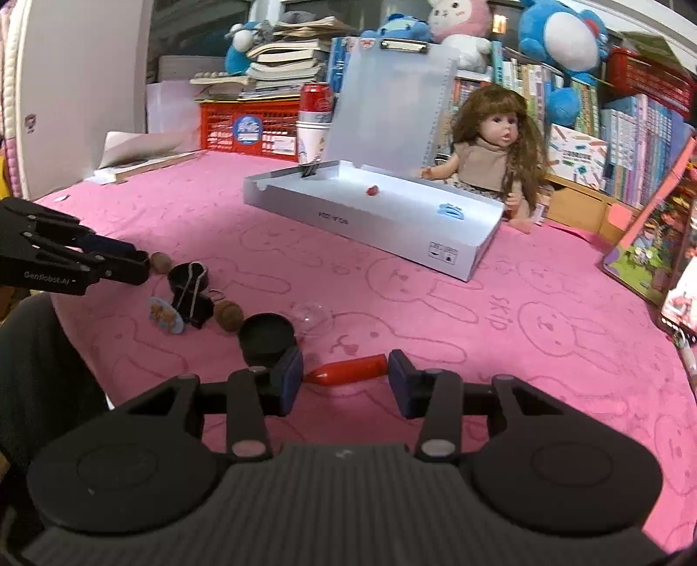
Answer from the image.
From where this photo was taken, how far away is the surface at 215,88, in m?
0.720m from the camera.
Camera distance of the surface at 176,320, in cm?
Around 18.9cm.
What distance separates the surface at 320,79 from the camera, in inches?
Estimated at 24.1in.
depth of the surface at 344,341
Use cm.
Maybe 20.6cm.
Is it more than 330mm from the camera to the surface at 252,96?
yes
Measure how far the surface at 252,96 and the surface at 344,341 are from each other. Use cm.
Roughly 69.3cm.
